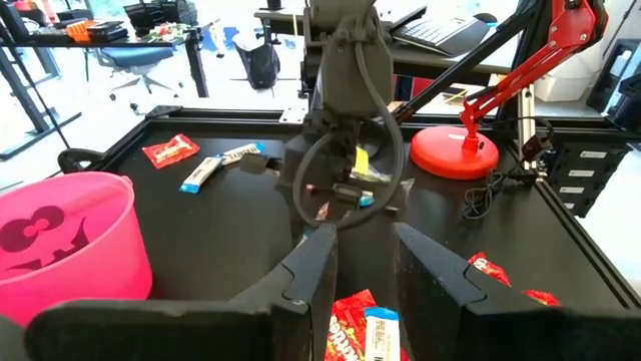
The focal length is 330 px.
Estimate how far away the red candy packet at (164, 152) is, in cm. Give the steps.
Real size ≈ 7.9 cm
Endpoints: (149, 159), (192, 142)
Apparent size = sqrt((192 - 149)^2 + (159 - 142)^2) = 46 px
Depth = focal length * real size / apparent size = 330 * 7.9 / 46 = 56.7 cm
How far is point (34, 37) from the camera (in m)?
1.717
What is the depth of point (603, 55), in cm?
268.9
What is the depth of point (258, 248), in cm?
40.9
